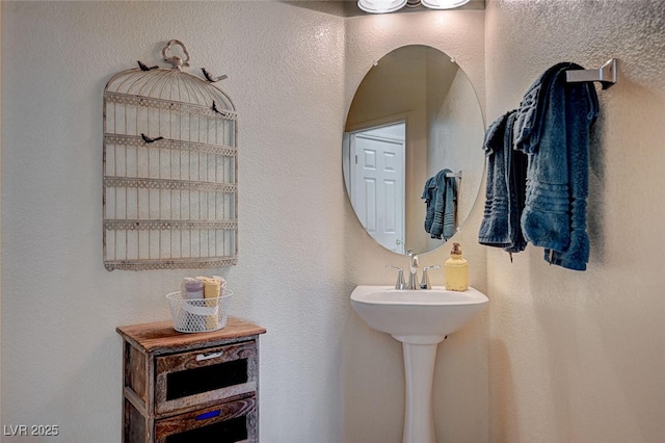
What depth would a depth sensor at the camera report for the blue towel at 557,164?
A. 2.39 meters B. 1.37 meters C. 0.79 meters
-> B
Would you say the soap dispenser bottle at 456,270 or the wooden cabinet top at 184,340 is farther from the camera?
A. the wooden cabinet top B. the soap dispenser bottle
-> B
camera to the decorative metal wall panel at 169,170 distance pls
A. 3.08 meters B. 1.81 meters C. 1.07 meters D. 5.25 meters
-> B
